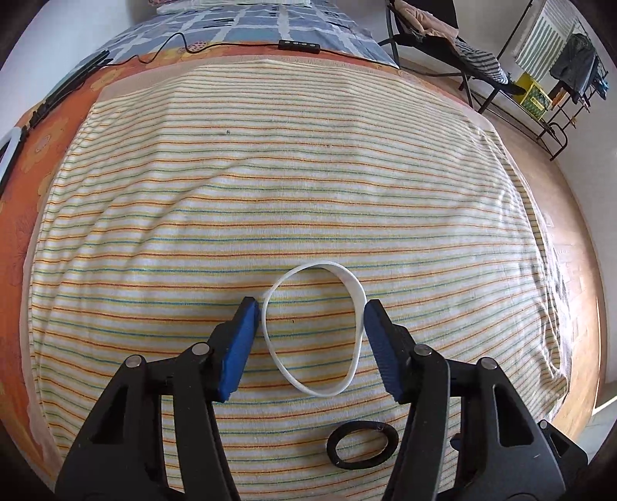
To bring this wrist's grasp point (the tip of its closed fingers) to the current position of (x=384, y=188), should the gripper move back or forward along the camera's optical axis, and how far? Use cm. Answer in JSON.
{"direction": "forward", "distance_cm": 4.1}

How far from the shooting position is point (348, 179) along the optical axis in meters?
0.17

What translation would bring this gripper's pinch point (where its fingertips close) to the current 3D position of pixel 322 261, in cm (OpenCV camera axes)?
(0.7, -2.4, 0.4)

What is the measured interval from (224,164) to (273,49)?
0.951ft

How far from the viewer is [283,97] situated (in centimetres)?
19.2

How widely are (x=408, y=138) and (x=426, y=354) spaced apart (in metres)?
0.20

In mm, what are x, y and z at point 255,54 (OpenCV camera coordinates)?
(-81, -282, 265)

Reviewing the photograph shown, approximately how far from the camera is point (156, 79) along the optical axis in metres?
0.18

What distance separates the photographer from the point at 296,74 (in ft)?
0.69

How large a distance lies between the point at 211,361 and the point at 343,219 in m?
0.11

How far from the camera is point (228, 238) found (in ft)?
0.43

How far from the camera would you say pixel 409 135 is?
0.21 m

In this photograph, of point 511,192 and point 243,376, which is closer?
point 243,376

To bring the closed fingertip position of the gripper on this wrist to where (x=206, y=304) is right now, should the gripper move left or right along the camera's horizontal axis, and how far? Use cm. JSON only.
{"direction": "left", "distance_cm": 5.4}

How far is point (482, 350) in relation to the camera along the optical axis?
0.14 meters

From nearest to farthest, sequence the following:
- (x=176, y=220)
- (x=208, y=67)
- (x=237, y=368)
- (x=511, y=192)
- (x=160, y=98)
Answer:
(x=237, y=368), (x=176, y=220), (x=160, y=98), (x=208, y=67), (x=511, y=192)

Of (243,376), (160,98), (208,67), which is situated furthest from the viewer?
(208,67)

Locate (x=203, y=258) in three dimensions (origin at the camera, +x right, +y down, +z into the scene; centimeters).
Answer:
(-6.0, 0.8, 12.5)

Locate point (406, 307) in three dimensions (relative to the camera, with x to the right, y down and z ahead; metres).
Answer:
(0.061, 0.040, 0.138)

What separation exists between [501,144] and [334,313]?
1.376 ft

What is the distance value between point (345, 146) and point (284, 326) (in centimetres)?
14.2

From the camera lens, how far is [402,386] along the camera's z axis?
0.06 meters

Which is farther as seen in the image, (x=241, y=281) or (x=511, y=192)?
(x=511, y=192)

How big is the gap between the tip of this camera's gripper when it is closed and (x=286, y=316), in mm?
15

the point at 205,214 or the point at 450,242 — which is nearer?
the point at 205,214

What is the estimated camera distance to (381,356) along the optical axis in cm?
8.5

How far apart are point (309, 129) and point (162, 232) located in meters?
0.14
